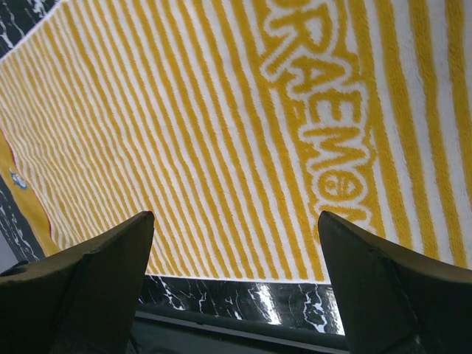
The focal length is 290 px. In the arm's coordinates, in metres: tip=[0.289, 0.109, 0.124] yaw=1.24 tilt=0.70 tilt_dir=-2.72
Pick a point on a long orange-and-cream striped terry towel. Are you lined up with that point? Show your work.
Long orange-and-cream striped terry towel: at (234, 118)
Going straight down, the gripper lands at: (303, 160)
Offset right in the picture ≈ -0.063 m
Offset up in the picture ≈ 0.029 m
Picture right, in the arm's axes = (cos(yaw), sin(yaw)) = (cos(1.24), sin(1.24)) = (0.325, 0.946)
Picture up, in the arm's axes = (-sin(yaw), cos(yaw)) = (-0.946, 0.325)
Move = offset right × picture right + offset up × picture up = -0.063 × (0.325, 0.946) + 0.029 × (-0.946, 0.325) = (-0.048, -0.050) m
Goal = tip + move = (0.289, 0.109) + (-0.048, -0.050) = (0.241, 0.059) m
Distance to move = √((-0.048)² + (-0.050)²) = 0.069 m
Lined up (within 0.02 m)? 0.069 ≥ 0.02, so no
